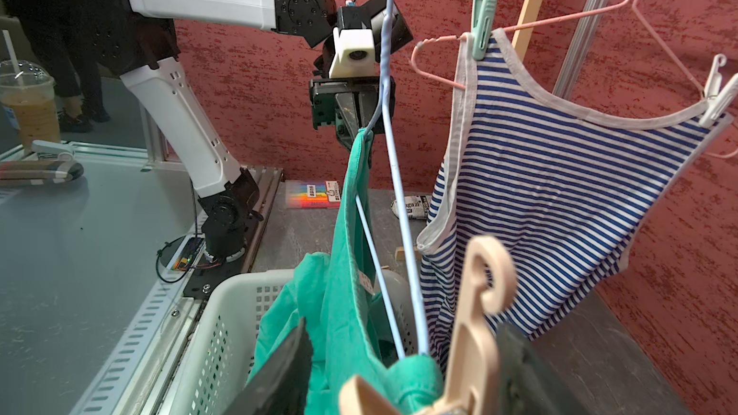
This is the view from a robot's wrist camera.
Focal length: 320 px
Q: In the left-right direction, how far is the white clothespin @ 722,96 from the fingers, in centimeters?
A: right 34.1 cm
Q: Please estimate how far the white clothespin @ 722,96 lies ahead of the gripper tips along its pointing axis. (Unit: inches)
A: 10.8 in
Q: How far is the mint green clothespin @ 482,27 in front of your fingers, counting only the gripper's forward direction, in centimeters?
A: 27.1 cm
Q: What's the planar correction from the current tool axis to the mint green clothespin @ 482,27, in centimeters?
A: right 7.8 cm, up 5.9 cm
